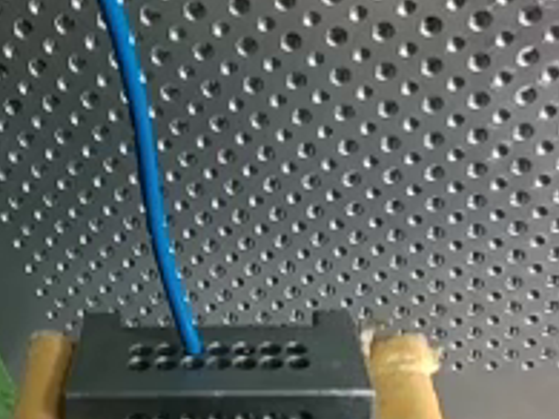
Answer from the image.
What's the distance to the point at <546, 58> from the camera position (millimeters)? A rough figure will do.
Answer:
approx. 387 mm
Is the black perforated connector at <216, 394> less than 56 mm out from the lens?
Answer:
no
I need the actual distance from the point at <457, 90> to the black perforated connector at <216, 394>, not the on-screen one. Give it in millimeters. A rough figure will do.
Answer:
approx. 314 mm
i need the depth for the point at <156, 337>
Give it in millimeters. A rough figure will do.
Answer:
approx. 120 mm
From where this photo was taken, how far away is the point at <253, 314> (millimeters)? A rough figure will do.
Answer:
approx. 508 mm
Compare the point at <18, 185> with the point at <557, 374>: which one is closer to the camera?
Answer:
the point at <18, 185>
